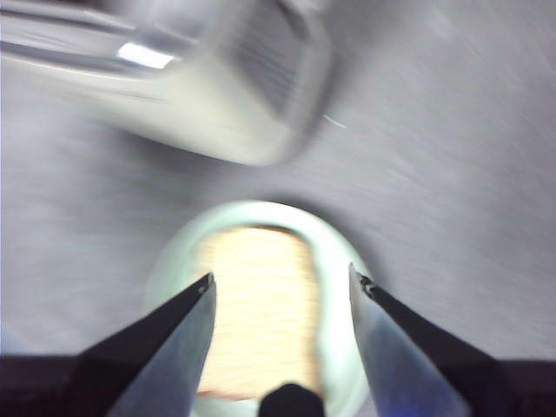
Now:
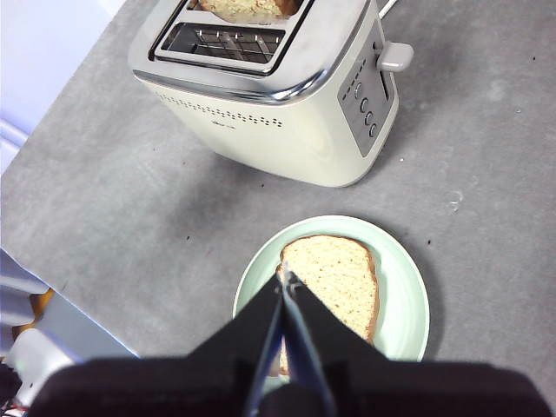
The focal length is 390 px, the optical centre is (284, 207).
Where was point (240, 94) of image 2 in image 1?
[95, 62]
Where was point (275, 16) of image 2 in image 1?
out of view
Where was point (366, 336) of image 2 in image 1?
[304, 348]
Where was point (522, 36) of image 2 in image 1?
out of view
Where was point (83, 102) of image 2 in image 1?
out of view
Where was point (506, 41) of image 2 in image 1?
out of view
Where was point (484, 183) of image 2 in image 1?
[435, 151]
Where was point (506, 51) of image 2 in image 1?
out of view
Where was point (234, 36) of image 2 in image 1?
out of view
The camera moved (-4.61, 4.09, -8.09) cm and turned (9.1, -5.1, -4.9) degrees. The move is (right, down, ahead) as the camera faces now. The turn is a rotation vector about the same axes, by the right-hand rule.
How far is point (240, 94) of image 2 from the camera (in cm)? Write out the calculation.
Match in image 1: (95, 62)
Lens distortion: small
With the camera's turn undone = (95, 62) rotated by (-9.1, 5.1, 4.9) degrees = (153, 120)
Shift in x = 153 - 240 = -87 px
Pixels from centre = 153 - 284 = -131 px
Depth = (focal length · move right - pixels from centre · move ahead) / shift = (390 · (-4.61) - (-131) · (-8.09)) / (-87) = (-1797.9 - 1059.79) / (-87) = -2857.69 / (-87) = 32.8 cm
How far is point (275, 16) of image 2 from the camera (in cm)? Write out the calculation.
Match in image 1: out of view, so can't triangulate
Depth by eye ≈ 35.6 cm
